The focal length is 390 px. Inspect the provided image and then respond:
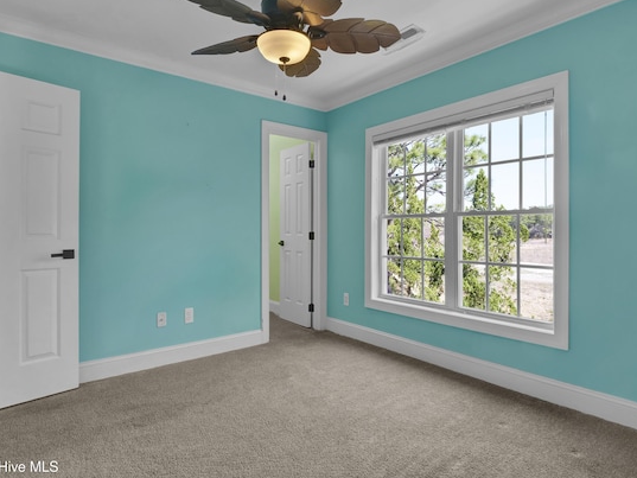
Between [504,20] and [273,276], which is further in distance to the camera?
[273,276]

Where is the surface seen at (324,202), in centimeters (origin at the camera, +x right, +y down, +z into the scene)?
(7, -42, 449)

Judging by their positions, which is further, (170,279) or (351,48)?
(170,279)

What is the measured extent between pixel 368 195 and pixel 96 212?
2.37m

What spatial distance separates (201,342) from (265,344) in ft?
2.11

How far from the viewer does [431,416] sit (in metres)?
2.40

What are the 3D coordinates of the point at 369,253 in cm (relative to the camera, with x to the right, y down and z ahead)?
(51, 14, 391)

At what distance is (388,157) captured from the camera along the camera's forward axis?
3.90 m

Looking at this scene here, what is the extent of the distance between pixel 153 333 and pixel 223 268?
816 mm

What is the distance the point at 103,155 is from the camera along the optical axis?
10.2ft

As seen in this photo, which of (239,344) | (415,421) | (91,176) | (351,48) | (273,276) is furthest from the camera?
(273,276)

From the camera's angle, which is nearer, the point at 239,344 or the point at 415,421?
the point at 415,421

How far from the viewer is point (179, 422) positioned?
2.37m

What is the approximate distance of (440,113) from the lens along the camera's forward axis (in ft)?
10.6

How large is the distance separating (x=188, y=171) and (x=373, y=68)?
1.89 meters

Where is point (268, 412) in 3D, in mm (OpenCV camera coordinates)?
(-310, 1087, 2492)

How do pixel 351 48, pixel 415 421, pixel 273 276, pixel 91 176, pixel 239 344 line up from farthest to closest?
pixel 273 276 → pixel 239 344 → pixel 91 176 → pixel 415 421 → pixel 351 48

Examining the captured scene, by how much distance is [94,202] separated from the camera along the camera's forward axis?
120 inches

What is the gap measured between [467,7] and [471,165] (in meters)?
1.13

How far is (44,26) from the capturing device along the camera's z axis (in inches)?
110

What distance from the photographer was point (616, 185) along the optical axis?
228 cm

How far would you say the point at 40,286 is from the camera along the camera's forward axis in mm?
2693

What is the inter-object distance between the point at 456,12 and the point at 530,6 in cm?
46
